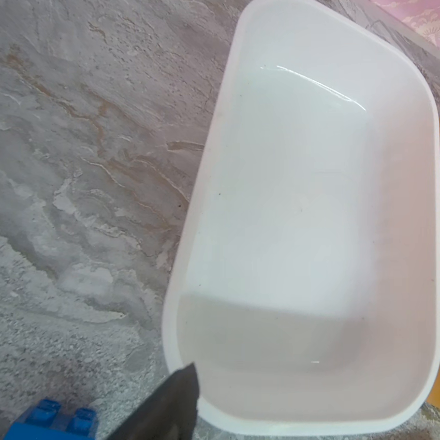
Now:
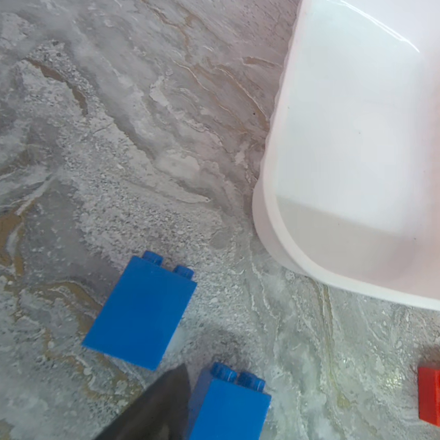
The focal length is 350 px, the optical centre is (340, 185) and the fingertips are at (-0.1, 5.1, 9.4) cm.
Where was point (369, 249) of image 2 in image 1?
[310, 342]
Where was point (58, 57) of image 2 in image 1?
out of view
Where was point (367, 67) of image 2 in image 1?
[309, 135]
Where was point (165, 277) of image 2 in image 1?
[54, 438]
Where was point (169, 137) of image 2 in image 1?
[76, 250]
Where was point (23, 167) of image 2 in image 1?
out of view
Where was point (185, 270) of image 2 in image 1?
[83, 420]
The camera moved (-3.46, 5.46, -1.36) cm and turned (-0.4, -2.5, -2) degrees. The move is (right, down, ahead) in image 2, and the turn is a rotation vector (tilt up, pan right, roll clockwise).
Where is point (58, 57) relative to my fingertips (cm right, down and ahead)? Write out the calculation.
Same point in image 1: out of view, so can't triangulate
Estimated depth ~ 19.5 cm
Right of the camera ~ -15.8 cm
Down from the camera ~ -6.7 cm
From the fingertips = (right, down, depth) - fingertips = (-15.8, -6.7, 19.5) - (-0.1, 5.1, 9.4) = (-15.7, -11.8, 10.1) cm
If I closed now, would that point be between the fingertips? no
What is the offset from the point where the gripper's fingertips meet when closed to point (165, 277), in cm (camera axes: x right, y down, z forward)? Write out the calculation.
Same point in image 1: (54, 438)
Lens distortion: small
Without the rotation = (54, 438) rotated by (0.4, 2.5, 2) degrees = (72, 416)
Parallax in y = 416 - 277 = 139 px
Pixels from centre = 416 - 185 = 231 px
Depth = (focal length * move down - pixels from centre * move ahead) / parallax = (350 * 5.46 - 231 * (-1.36)) / 139 = (1911 - (-314.16)) / 139 = 2225.16 / 139 = 16.0 cm
Right of the camera ~ -8.0 cm
Down from the camera ~ 4.0 cm
From the fingertips = (right, down, depth) - fingertips = (-8.0, 4.0, 16.0) - (-0.1, 5.1, 9.4) = (-7.9, -1.1, 6.6) cm
If I closed now, would that point be between the fingertips? no
